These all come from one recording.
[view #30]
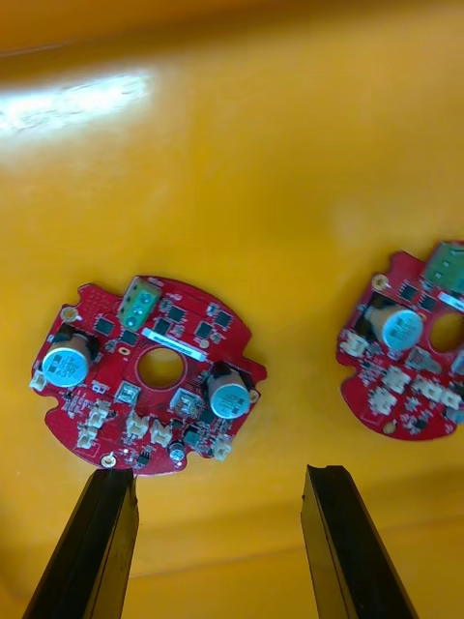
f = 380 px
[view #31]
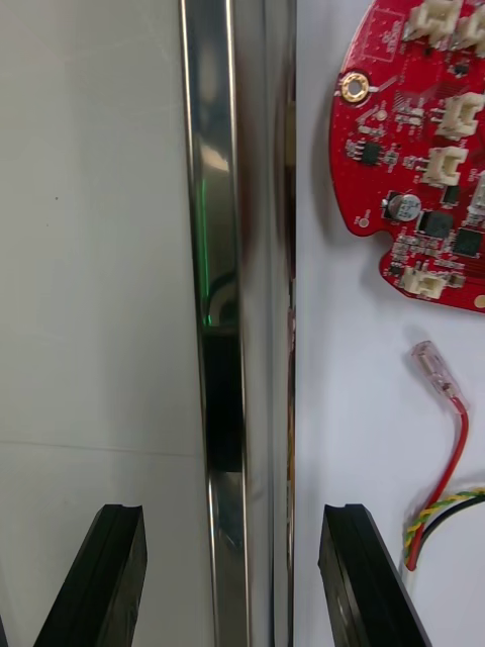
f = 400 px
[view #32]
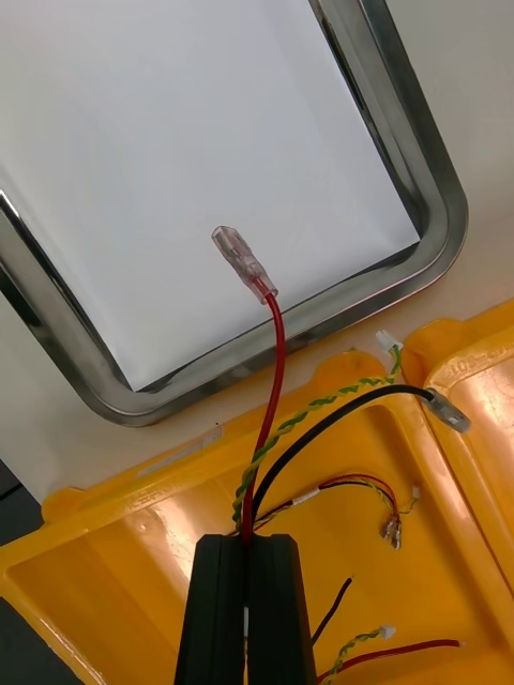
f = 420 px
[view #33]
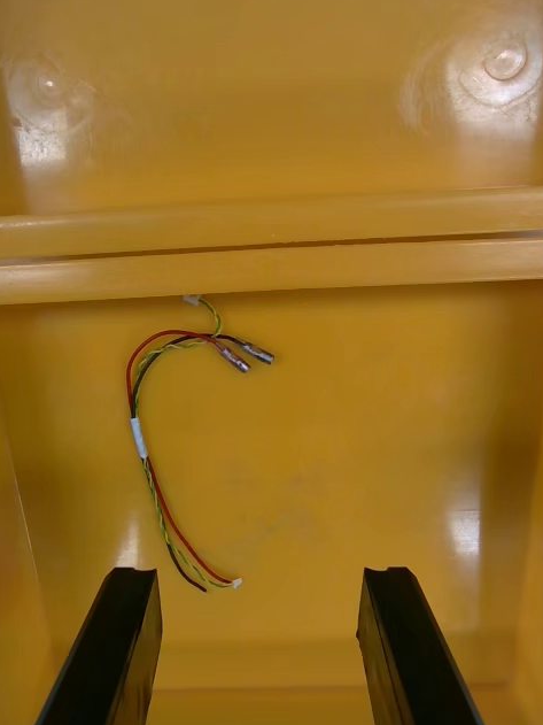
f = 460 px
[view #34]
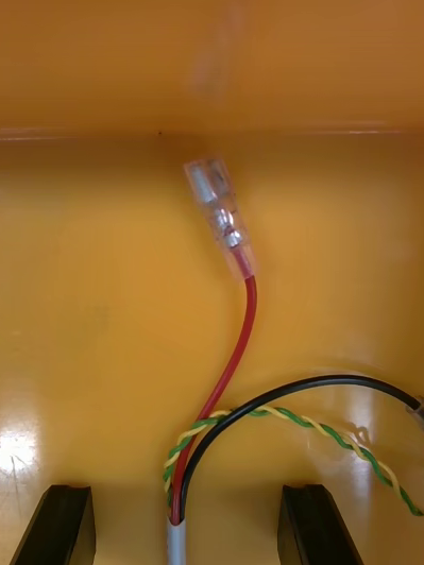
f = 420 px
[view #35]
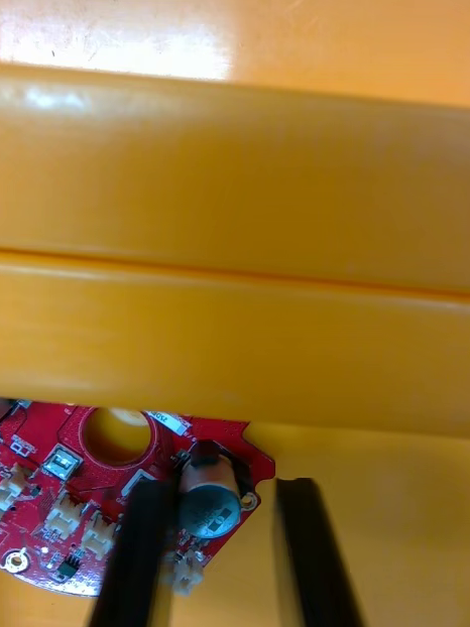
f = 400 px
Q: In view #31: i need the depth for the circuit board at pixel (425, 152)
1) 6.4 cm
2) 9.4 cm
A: 2
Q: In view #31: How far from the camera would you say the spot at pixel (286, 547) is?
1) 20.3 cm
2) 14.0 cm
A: 2
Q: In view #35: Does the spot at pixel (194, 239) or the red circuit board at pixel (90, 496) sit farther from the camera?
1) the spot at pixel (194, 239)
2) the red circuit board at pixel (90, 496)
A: 2
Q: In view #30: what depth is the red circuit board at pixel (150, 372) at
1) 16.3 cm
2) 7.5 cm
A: 1
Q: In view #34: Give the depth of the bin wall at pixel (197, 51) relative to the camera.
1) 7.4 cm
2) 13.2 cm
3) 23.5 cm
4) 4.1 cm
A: 1
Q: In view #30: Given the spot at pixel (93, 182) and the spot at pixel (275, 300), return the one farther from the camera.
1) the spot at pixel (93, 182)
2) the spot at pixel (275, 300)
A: 2
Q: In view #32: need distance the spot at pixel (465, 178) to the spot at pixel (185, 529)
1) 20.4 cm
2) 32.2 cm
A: 2
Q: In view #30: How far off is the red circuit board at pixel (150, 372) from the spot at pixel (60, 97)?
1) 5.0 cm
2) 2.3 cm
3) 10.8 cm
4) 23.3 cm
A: 3
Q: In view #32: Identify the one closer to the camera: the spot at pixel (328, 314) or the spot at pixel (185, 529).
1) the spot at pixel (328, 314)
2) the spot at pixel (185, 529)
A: 1
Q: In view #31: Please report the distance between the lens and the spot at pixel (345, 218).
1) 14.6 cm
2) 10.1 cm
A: 2
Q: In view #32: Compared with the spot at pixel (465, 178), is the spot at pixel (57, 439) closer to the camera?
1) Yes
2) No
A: 2
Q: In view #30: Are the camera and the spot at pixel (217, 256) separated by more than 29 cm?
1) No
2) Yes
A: 1
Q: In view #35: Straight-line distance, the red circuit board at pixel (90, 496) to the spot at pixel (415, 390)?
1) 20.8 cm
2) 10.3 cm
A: 2
